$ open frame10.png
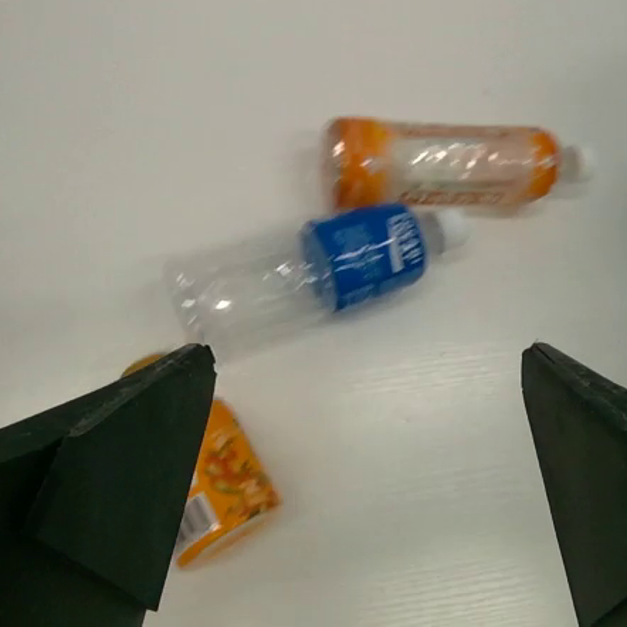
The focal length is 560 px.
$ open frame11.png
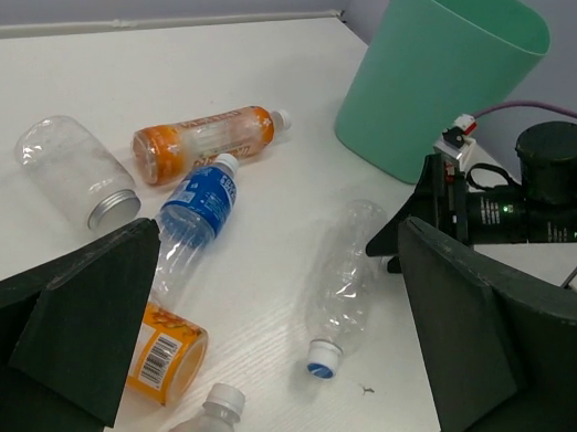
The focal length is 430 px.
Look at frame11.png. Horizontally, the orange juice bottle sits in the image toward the left.
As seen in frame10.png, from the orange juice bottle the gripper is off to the left.
